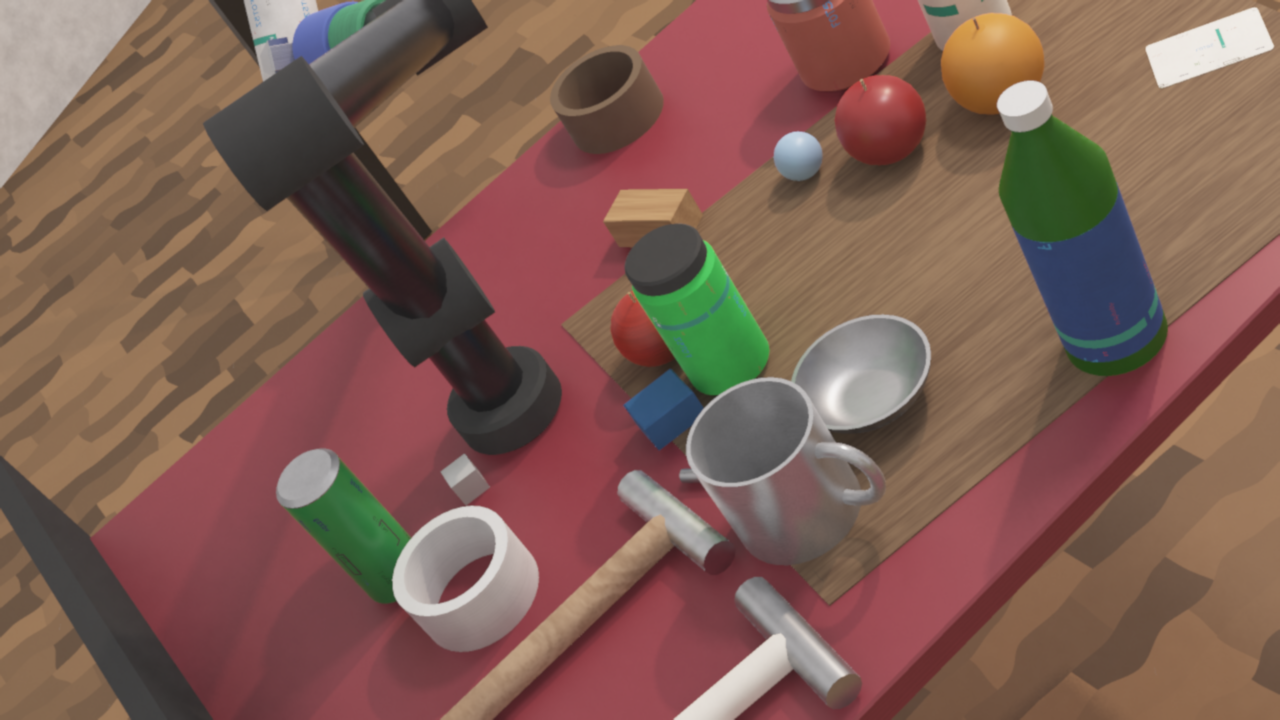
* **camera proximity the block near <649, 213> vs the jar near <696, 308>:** the jar
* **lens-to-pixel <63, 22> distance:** 3.67 m
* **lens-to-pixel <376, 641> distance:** 1.32 m
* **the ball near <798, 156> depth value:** 1.42 m
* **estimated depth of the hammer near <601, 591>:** 1.22 m
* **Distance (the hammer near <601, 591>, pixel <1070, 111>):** 0.52 m
